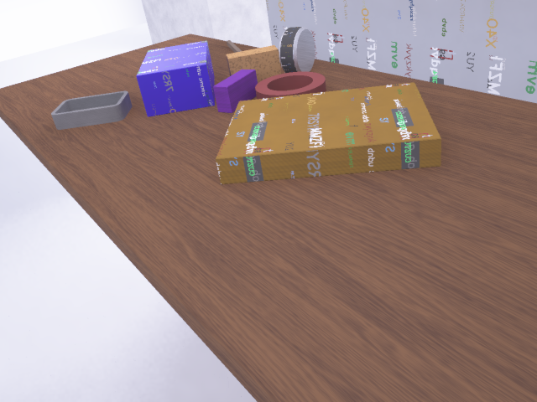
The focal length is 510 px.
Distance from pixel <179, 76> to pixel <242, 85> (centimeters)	10.4
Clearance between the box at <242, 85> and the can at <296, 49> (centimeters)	6.6
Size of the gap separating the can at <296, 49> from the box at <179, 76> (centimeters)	12.4
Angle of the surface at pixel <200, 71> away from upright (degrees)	0
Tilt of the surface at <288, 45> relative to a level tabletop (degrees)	60
